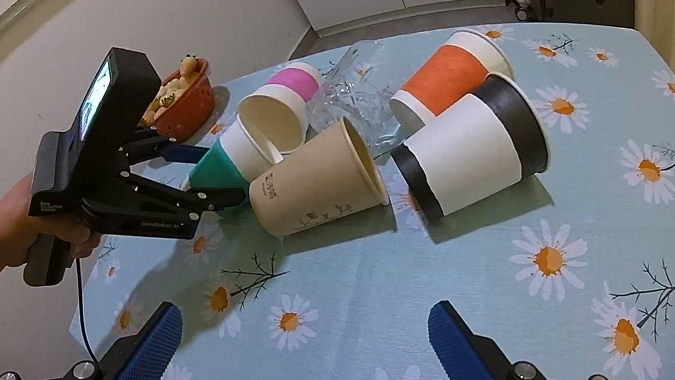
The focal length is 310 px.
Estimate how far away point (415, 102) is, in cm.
20.2
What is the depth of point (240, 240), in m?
0.29
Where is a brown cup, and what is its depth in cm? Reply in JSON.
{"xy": [330, 179], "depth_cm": 19.7}
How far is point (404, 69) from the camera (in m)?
0.31
